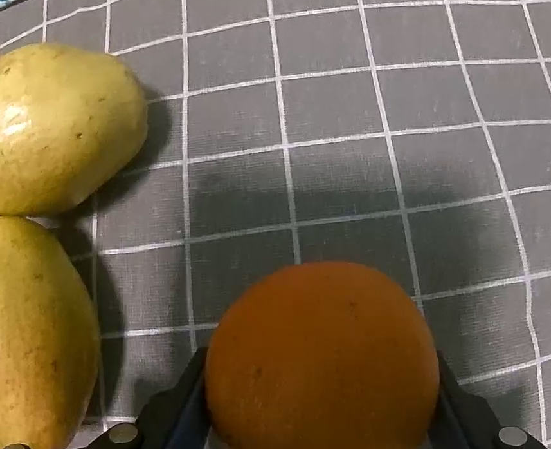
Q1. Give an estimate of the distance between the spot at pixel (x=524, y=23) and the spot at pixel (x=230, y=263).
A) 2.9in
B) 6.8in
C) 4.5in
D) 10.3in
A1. B

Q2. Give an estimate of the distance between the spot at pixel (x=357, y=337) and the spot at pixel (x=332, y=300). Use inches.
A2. 0.4in

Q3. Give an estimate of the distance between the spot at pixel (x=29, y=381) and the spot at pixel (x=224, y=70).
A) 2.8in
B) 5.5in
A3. B

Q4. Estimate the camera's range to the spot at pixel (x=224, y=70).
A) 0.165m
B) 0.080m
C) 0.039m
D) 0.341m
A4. A

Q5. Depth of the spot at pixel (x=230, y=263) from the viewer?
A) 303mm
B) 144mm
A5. B

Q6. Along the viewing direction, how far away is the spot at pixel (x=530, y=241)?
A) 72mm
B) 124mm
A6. B

